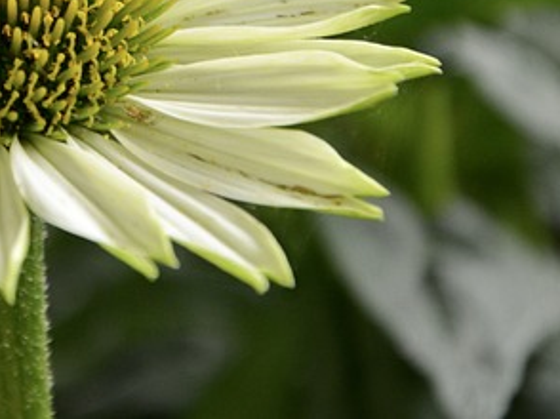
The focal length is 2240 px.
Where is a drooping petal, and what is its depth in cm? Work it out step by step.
Position in the image: (336, 46)
Edge pixels: (153, 50), (439, 61)
Size in the image = sqrt((439 - 153)^2 + (61 - 50)^2) = 286 px
True size: about 2.7 cm
Distance = focal length * true size / size in the image = 2240 * 2.7 / 286 = 21.1 cm
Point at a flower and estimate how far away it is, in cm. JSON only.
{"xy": [8, 35], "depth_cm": 23.2}
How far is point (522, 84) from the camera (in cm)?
31.7
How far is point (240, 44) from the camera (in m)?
0.219
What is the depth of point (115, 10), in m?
0.231
